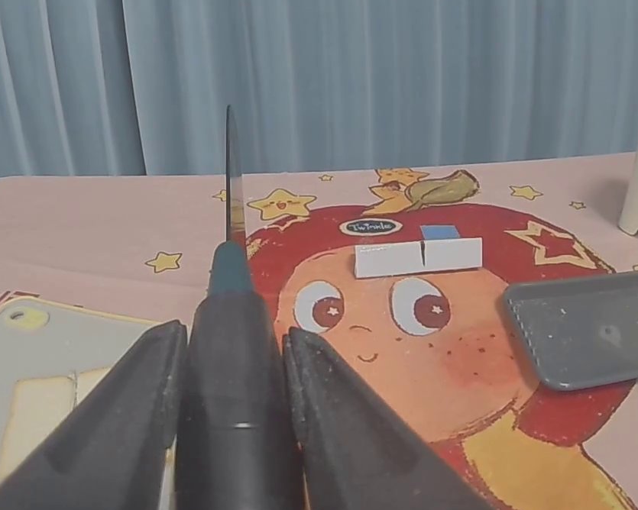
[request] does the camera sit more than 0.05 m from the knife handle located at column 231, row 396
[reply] yes
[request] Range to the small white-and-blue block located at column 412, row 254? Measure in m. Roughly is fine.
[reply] 0.36 m
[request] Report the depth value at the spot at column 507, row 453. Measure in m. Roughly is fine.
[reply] 0.23 m
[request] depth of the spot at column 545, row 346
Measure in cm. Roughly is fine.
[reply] 28 cm
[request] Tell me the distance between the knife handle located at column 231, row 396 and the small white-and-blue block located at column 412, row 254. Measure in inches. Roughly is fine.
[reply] 12 in
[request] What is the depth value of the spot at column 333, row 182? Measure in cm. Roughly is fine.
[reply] 54 cm
